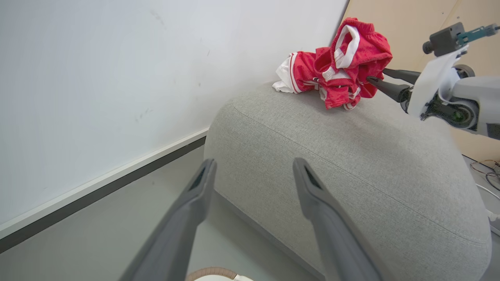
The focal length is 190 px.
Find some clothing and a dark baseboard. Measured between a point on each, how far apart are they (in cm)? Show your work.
Clothing: pixel (332, 70), depth: about 35.8 cm
Dark baseboard: pixel (146, 170), depth: about 61.0 cm
Offset across the image: about 53.8 cm
Depth offset = 61.0 - 35.8 = 25.2 cm
Distance = sqrt(offset across the image^2 + depth offset^2) = sqrt(53.8^2 + 25.2^2) = 59.4 cm
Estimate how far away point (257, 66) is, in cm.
82.4
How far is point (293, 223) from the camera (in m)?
0.365
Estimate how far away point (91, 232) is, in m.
0.441
